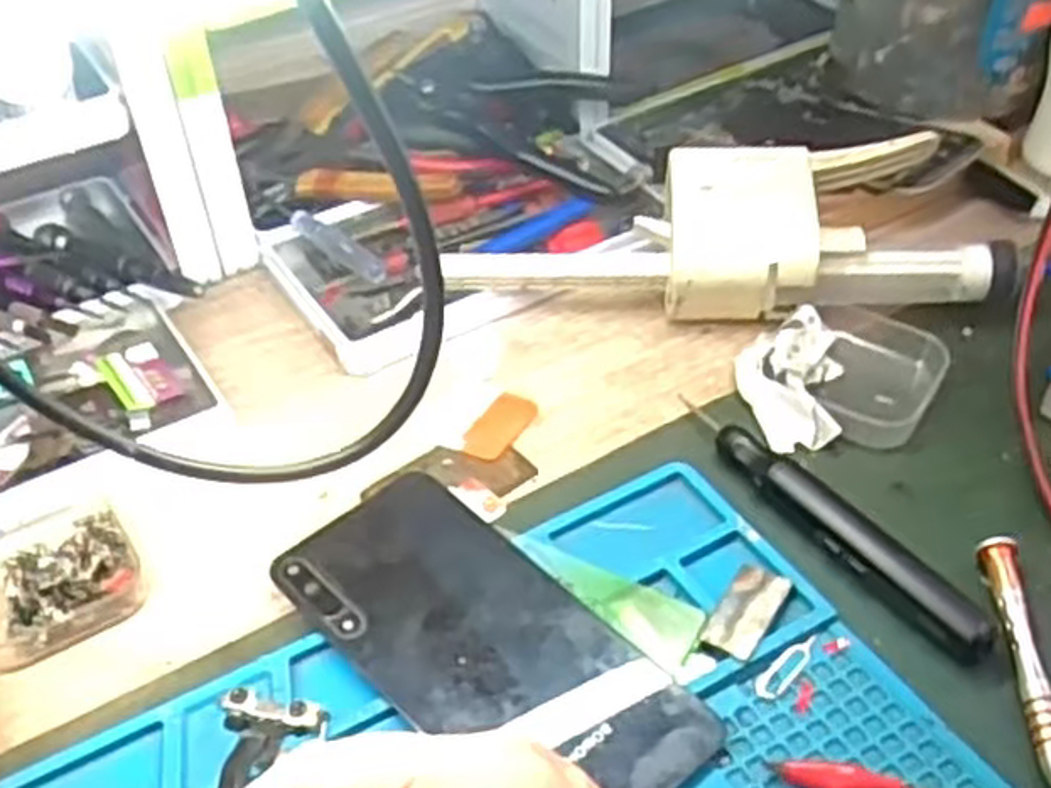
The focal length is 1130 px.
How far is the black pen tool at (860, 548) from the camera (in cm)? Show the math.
Opposite edges: (684, 402), (993, 648)
Physical size across the line of sight ≈ 14.3 cm
Size in pixels = √((993 − 684)² + (648 − 402)²) = 395 px
Distance from the camera = focal length × physical size ÷ size in pixels = 1130 × 14.3 ÷ 395 = 40.9 cm
